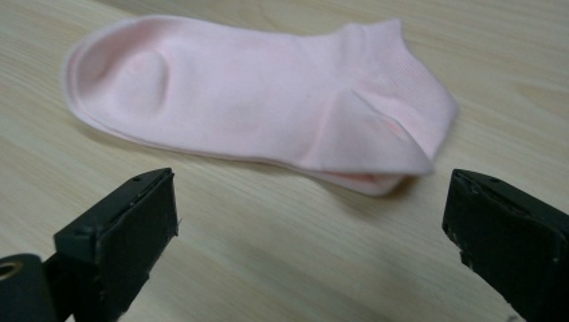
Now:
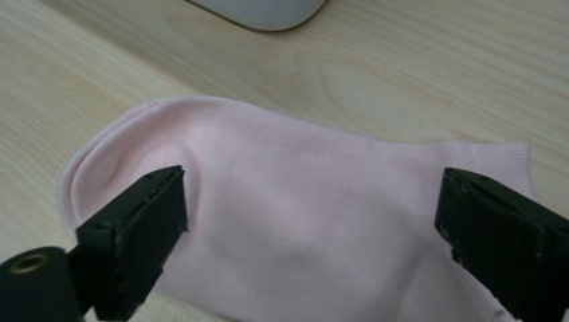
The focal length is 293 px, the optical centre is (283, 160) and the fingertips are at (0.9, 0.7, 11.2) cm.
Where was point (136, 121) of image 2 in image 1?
[118, 29]
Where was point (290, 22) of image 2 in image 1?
out of view
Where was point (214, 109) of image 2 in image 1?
[175, 25]
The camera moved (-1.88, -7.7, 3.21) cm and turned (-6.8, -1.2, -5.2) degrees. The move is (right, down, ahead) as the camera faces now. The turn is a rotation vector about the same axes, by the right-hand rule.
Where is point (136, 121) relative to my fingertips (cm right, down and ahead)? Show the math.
Same point in image 1: (118, 29)
Lens distortion: small
Without the rotation = (118, 29) rotated by (6.8, 1.2, 5.2) degrees = (130, -29)
Parallax in y = -29 - 121 = -150 px
Pixels from centre = -29 - 160 = -189 px
Depth = (focal length * move down - pixels from centre * move ahead) / parallax = (293 * (-7.7) - (-189) * 3.21) / (-150) = (-2256.1 - (-606.69)) / (-150) = -1649.41 / (-150) = 11.0 cm
Right of the camera = (x - centre x) * depth / focal length = (136 - 283) * 11.0 / 293 = -5.5 cm
Down from the camera = (y - centre y) * depth / focal length = (121 - 160) * 11.0 / 293 = -1.5 cm
From the fingertips = (right, down, depth) - fingertips = (-5.5, -1.5, 11.0) - (0.9, 0.7, 11.2) = (-6.4, -2.2, -0.2) cm
If I closed now, would that point be between the fingertips? no
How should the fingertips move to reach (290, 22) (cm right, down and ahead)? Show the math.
Same point in image 1: out of view, so can't triangulate
Estimated depth ~ 14.0 cm
Right of the camera = (x - centre x) * depth / focal length = (290 - 283) * 14.0 / 293 = 0.3 cm
Down from the camera = (y - centre y) * depth / focal length = (22 - 160) * 14.0 / 293 = -6.6 cm
From the fingertips = (right, down, depth) - fingertips = (0.3, -6.6, 14.0) - (0.9, 0.7, 11.2) = (-0.6, -7.3, 2.8) cm
If I closed now, would that point be between the fingertips? no
